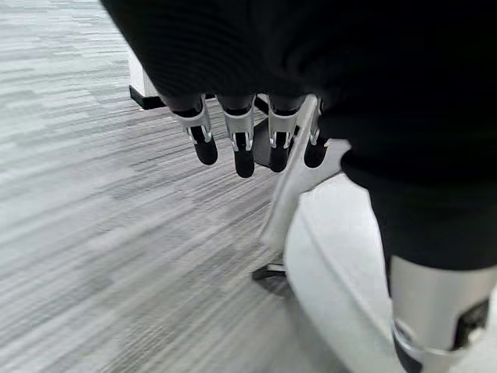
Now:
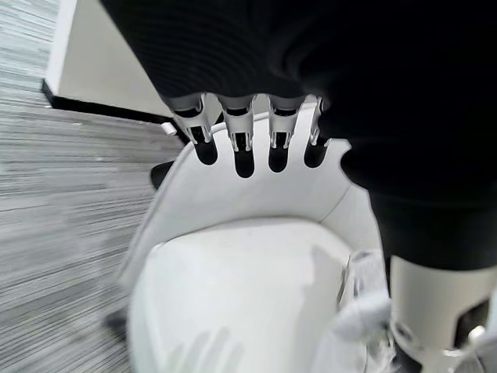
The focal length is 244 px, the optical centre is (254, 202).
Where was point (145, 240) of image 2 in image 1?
[285, 196]
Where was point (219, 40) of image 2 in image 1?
on the gripper
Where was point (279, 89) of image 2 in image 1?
on the gripper
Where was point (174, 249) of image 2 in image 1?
[320, 198]
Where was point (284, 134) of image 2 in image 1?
on the gripper
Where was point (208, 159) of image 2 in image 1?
on the gripper
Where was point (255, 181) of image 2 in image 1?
hidden
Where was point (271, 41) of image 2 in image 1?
on the gripper
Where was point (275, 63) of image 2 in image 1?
on the gripper
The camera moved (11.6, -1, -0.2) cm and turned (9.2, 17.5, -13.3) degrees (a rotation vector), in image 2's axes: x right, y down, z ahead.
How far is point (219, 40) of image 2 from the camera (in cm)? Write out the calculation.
Match in image 1: it moves with the camera, so can't triangulate
Depth by eye ≈ 6.1 cm
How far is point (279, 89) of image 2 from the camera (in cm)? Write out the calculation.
Match in image 1: it moves with the camera, so can't triangulate
Depth by eye ≈ 7.7 cm
